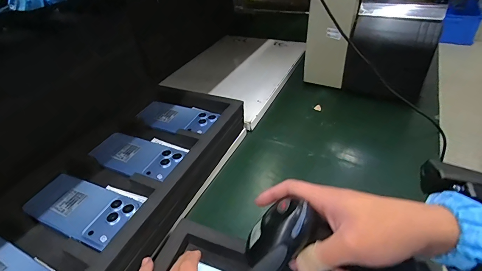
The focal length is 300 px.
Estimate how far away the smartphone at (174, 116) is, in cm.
55.7
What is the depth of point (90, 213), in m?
0.39
